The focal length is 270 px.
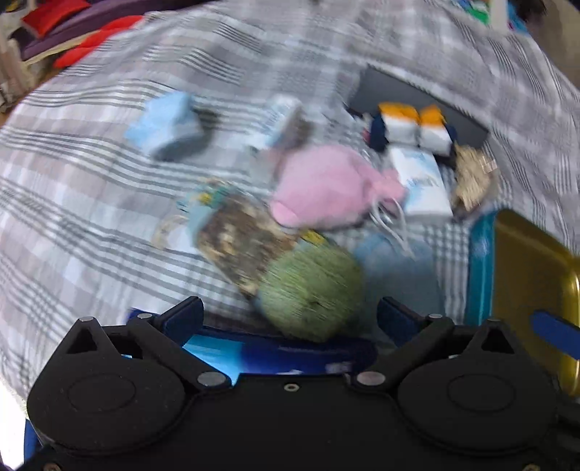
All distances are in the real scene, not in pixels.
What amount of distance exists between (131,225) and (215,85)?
212 mm

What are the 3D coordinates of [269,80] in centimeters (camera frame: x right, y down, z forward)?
(-3.2, -21.3, 32.6)

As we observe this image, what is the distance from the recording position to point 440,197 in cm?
21.7

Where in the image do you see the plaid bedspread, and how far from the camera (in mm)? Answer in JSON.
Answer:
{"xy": [91, 203], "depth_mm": 235}

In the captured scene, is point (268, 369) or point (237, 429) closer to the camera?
point (237, 429)

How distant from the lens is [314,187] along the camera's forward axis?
193 millimetres

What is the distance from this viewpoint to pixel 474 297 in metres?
0.189

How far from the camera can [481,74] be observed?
342mm

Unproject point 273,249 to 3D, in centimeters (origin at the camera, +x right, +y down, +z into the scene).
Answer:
(-1.4, 1.0, 19.5)

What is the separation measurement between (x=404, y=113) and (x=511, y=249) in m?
0.191

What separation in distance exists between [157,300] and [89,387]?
17.1cm

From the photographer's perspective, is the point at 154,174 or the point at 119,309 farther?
the point at 154,174

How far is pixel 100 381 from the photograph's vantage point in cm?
4.8

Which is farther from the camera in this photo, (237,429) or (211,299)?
(211,299)

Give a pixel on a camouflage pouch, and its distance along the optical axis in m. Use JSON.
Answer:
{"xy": [239, 243], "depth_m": 0.191}

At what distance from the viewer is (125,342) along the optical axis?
0.256 ft

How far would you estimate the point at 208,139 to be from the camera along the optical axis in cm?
27.8

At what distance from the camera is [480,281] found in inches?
7.35

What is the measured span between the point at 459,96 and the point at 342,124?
29.6 cm

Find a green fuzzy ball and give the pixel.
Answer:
[312,290]
